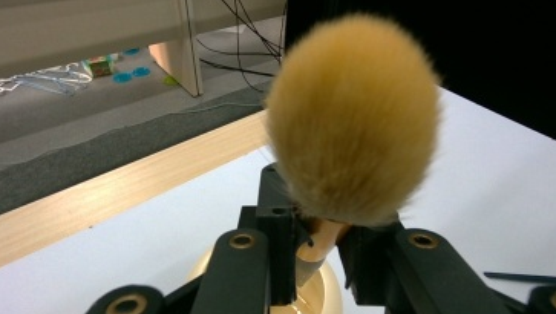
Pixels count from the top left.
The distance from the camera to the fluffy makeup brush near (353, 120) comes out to 5.6 centimeters.
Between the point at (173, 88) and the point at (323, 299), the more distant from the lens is the point at (173, 88).
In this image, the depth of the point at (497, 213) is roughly 38.2 centimeters.
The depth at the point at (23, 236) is 36.3 centimeters.
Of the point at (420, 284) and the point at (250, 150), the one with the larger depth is the point at (250, 150).
